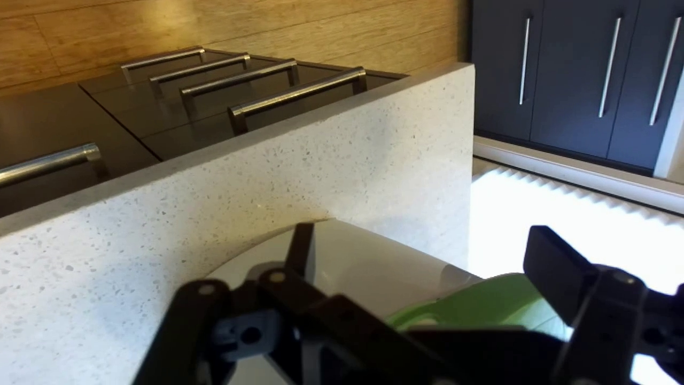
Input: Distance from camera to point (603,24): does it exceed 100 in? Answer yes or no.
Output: No
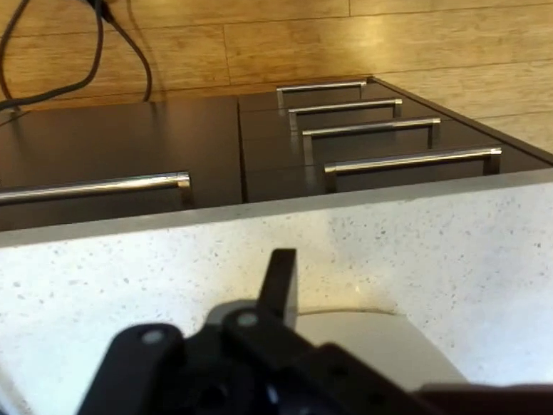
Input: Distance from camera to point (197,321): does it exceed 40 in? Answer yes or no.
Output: No
